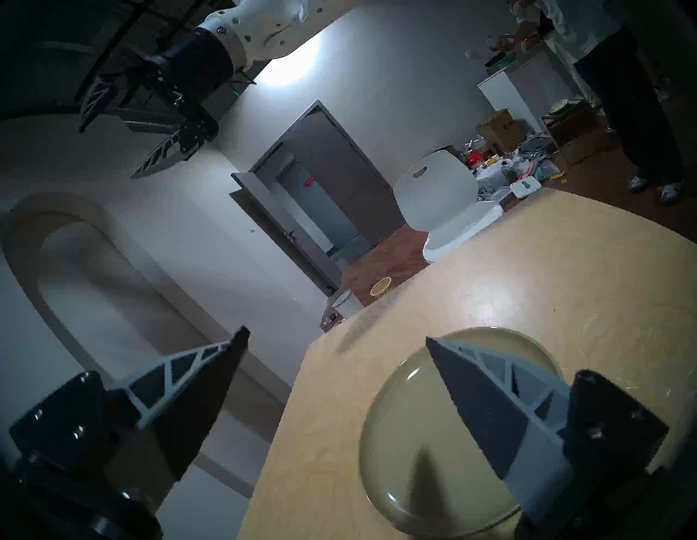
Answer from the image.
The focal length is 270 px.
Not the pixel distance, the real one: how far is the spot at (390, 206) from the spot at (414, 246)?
114.4 cm.
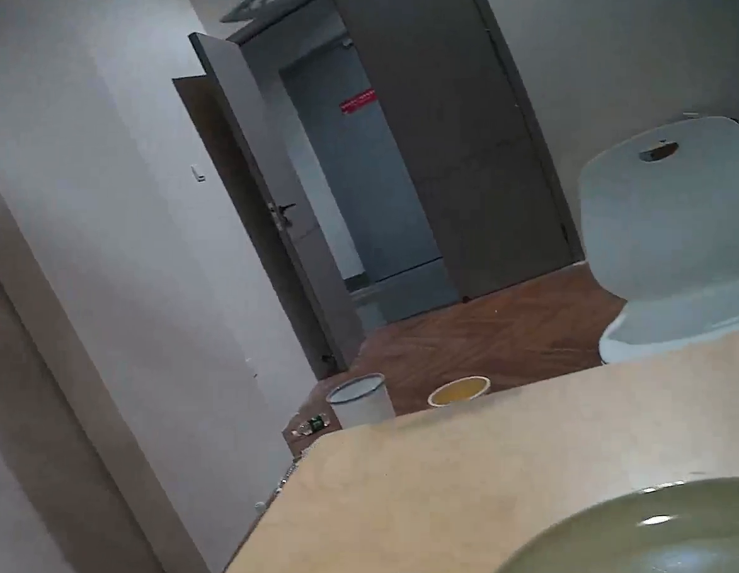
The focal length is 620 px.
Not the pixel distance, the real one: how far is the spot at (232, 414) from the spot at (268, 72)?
408.5 cm.
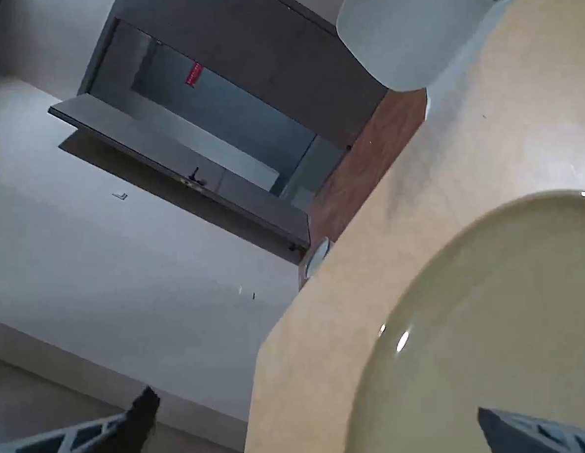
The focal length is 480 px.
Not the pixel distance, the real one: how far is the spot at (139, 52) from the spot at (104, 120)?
209.1 cm.
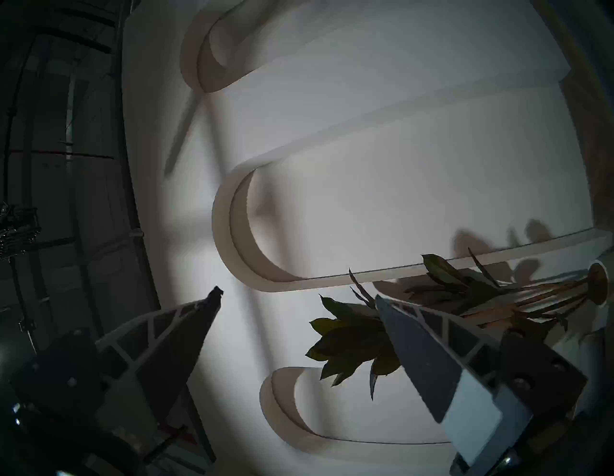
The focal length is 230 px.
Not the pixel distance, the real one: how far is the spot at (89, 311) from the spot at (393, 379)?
371.5 cm.
